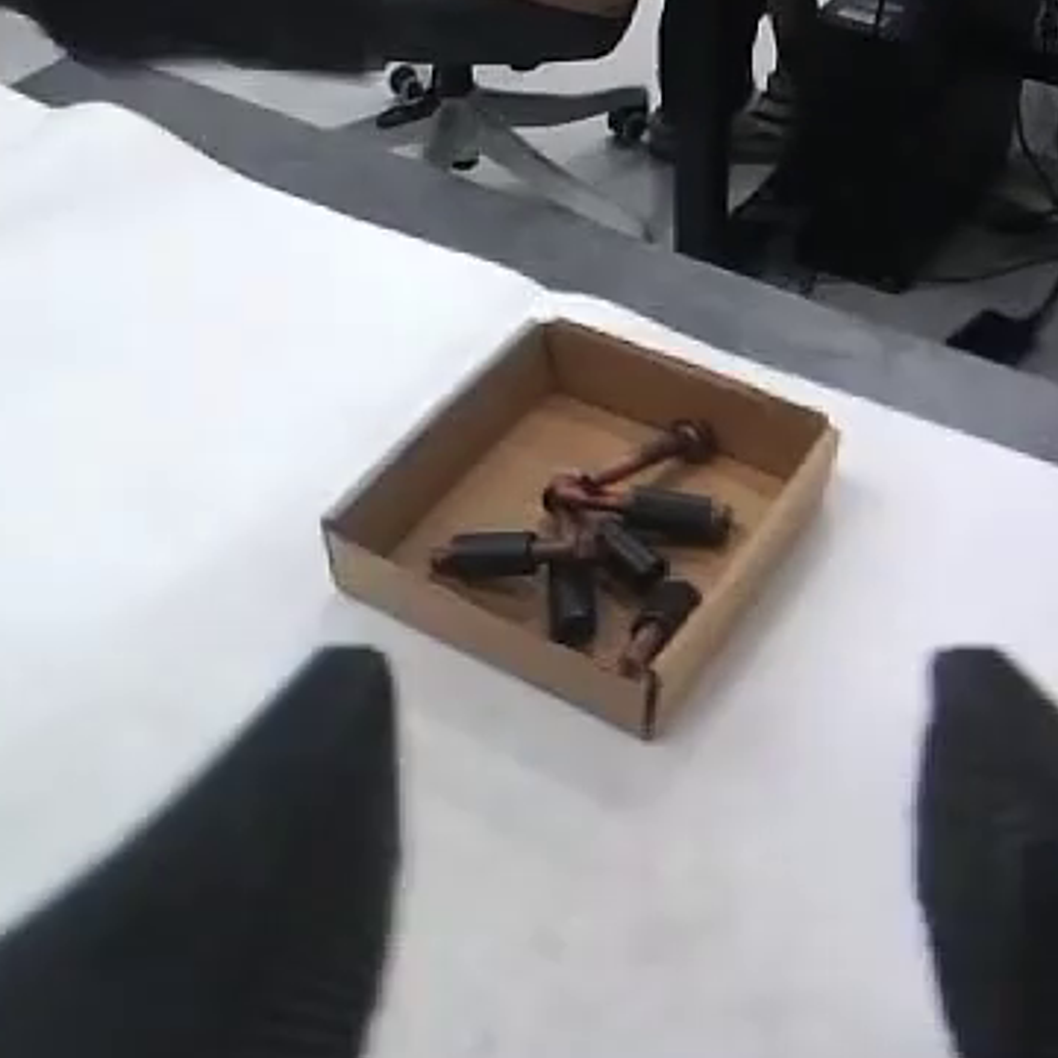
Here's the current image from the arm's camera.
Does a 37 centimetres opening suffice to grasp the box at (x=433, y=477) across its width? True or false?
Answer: True.
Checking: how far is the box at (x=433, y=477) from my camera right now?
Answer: About 608 millimetres.
